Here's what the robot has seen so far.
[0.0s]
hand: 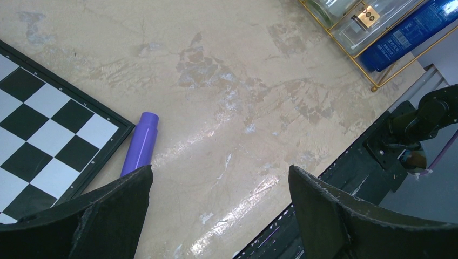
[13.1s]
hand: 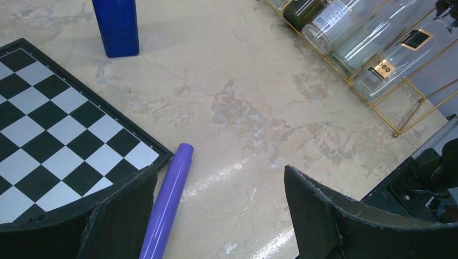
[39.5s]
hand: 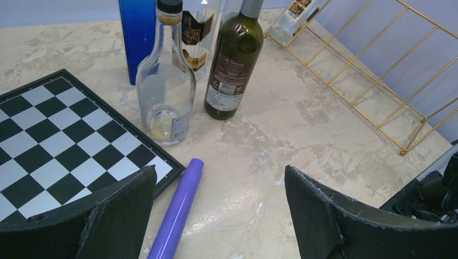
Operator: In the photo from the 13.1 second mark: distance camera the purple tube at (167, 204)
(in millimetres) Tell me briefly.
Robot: Around 314 mm.
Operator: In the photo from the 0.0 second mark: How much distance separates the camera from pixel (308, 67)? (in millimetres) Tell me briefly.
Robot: Close to 486 mm.
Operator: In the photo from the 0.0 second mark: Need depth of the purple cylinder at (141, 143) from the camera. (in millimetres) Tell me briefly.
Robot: 305 mm or so.
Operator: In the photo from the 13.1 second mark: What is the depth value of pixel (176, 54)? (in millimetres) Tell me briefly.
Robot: It's roughly 475 mm from the lens.
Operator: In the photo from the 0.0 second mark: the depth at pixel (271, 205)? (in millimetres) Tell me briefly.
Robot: Somewhere near 370 mm.
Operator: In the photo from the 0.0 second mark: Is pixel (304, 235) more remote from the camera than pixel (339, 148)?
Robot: No
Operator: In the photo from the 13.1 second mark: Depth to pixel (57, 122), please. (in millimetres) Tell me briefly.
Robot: Somewhere near 332 mm.
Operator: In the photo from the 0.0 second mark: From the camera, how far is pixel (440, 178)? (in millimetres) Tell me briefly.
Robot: Around 510 mm.
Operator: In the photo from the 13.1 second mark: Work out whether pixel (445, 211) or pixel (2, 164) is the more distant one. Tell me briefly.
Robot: Pixel (445, 211) is the more distant one.
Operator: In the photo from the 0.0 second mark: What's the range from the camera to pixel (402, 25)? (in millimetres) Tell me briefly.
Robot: About 465 mm from the camera.
